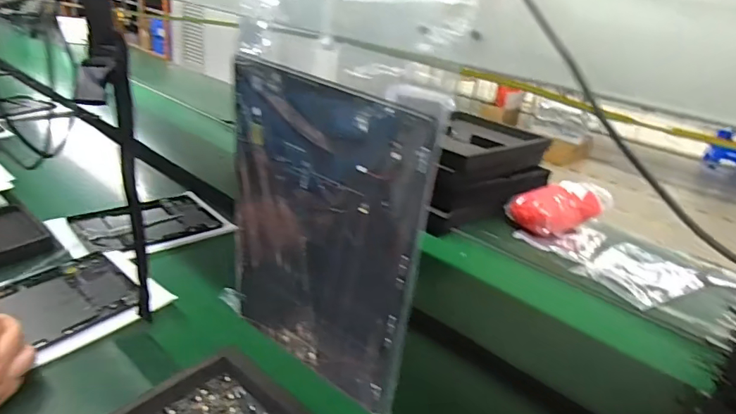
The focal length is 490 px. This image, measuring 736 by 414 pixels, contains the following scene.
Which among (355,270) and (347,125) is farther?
(355,270)

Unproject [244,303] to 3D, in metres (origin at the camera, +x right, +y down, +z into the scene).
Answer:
(-0.111, 0.087, 0.431)

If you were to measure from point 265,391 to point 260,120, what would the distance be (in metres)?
0.315

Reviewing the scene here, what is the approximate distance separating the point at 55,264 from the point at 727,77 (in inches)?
30.03

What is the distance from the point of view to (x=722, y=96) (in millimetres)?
194

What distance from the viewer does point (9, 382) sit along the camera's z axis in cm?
48.8

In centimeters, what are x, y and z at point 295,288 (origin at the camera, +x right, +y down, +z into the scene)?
(-5.6, 6.2, 37.1)

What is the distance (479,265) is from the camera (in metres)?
0.910

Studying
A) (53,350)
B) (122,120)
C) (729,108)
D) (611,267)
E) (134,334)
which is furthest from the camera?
(611,267)

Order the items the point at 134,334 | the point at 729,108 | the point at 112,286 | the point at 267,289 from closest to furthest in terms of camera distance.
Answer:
the point at 729,108
the point at 267,289
the point at 134,334
the point at 112,286

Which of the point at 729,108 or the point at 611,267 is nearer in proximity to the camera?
the point at 729,108

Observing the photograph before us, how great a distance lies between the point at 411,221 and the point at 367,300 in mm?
70

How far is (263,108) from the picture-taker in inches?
13.07

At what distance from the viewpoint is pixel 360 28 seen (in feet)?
0.971

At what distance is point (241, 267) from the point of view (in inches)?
16.35

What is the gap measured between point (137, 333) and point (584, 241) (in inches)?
35.05

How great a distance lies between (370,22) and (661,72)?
15.2cm

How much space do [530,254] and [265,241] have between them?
73.3cm

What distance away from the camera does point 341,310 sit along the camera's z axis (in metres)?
0.347

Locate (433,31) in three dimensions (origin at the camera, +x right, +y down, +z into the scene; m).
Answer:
(0.033, -0.091, 0.262)

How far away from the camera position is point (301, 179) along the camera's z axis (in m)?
0.327

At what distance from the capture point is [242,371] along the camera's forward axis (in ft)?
1.749

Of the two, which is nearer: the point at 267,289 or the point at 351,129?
the point at 351,129
